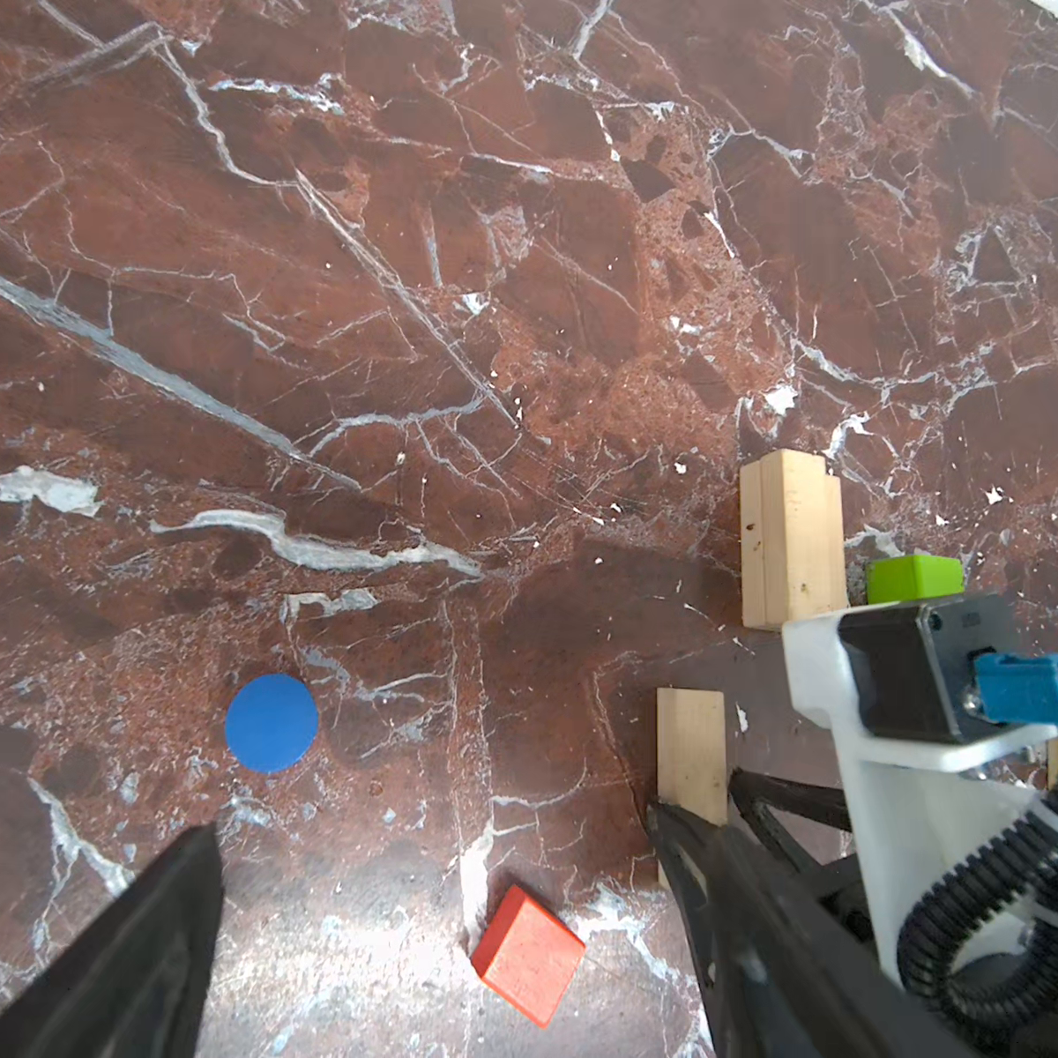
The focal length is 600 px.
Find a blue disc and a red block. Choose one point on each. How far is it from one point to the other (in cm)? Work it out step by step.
Blue disc: pixel (271, 714), depth ~ 20.5 cm
Red block: pixel (529, 953), depth ~ 21.6 cm
Offset in the image plane ~ 12.4 cm
Depth offset = 21.6 - 20.5 = 1.1 cm
Total distance = sqrt(offset in the image plane**2 + depth offset**2) = sqrt(12.4**2 + 1.1**2) = 12.4 cm
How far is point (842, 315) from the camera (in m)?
0.34
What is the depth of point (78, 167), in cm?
23.3
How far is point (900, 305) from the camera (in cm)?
35.9
